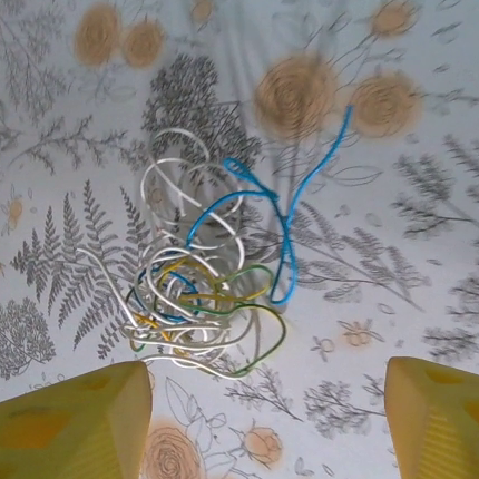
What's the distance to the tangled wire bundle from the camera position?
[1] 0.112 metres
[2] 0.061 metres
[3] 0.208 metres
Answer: 3
